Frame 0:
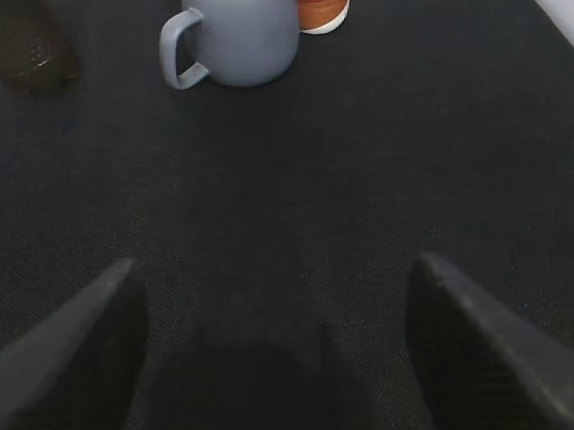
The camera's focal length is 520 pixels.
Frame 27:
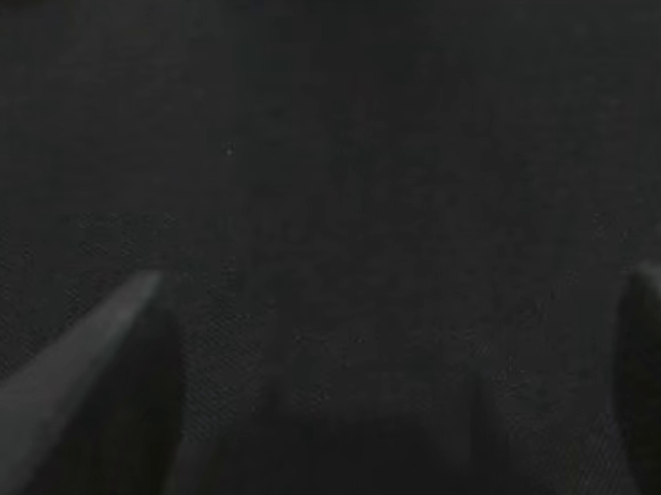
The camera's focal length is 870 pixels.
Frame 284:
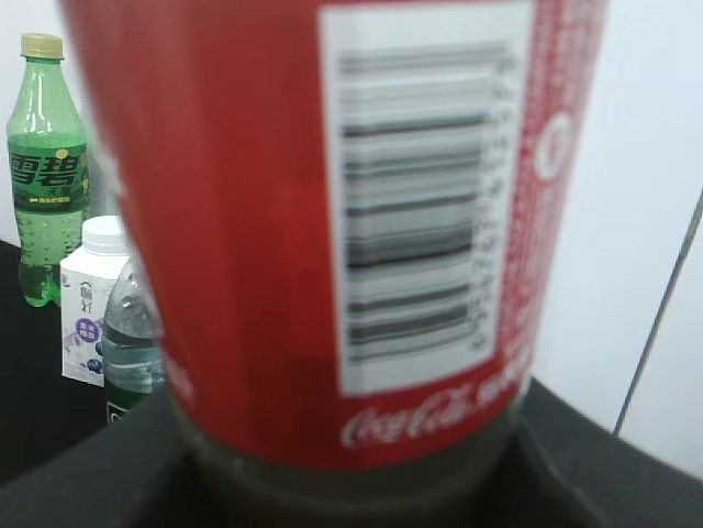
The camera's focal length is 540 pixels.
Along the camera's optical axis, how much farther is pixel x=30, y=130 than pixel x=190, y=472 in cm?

approx. 35.9 cm

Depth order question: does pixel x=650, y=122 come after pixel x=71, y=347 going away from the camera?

nope

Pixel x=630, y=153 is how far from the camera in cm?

approx. 38.5 cm

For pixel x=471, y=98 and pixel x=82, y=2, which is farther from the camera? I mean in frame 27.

pixel x=82, y=2

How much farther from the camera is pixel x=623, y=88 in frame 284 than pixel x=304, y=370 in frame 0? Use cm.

14.4 cm

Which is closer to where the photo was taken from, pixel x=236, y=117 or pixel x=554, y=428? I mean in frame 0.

pixel x=554, y=428

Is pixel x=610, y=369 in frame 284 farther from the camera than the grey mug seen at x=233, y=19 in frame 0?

yep

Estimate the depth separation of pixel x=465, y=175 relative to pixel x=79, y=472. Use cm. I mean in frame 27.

approx. 17.8 cm

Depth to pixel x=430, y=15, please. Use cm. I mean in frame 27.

approx. 30.8 cm

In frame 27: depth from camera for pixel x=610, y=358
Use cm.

approx. 23.5 cm

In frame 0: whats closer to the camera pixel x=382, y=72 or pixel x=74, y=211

pixel x=74, y=211

